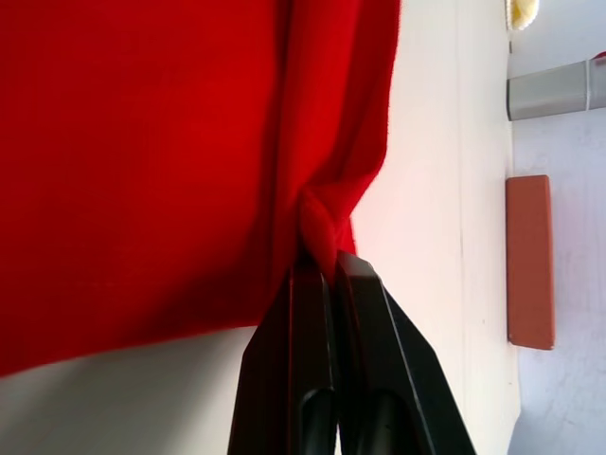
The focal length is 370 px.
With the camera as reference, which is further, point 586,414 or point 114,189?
point 586,414

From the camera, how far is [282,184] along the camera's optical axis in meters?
0.10

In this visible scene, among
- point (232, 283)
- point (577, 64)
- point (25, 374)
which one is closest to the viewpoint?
point (25, 374)

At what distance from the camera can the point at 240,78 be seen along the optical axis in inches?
3.83

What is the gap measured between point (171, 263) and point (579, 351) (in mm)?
702

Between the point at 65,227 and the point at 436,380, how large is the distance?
0.231ft

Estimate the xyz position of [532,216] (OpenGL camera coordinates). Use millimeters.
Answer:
(321, 13, -515)

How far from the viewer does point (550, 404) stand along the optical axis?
594 millimetres

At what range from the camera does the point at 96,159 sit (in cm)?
7.2

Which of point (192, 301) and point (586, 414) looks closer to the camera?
point (192, 301)

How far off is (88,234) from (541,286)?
0.58m

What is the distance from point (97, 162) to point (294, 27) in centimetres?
7.1

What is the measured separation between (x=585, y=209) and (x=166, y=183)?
68.2 centimetres

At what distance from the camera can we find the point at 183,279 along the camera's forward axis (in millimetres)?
82

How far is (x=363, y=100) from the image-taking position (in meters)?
0.12

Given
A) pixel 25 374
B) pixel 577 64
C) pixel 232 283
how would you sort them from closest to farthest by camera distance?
pixel 25 374, pixel 232 283, pixel 577 64

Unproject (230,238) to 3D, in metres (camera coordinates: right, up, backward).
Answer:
(-0.018, -0.003, -0.092)

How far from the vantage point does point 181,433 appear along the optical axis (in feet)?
0.27

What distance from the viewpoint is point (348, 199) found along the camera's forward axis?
4.12 inches

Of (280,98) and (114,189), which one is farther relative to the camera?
(280,98)

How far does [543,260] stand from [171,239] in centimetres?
55.9

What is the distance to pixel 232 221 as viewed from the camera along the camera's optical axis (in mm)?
92

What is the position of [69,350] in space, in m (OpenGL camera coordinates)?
(-0.043, -0.023, -0.067)
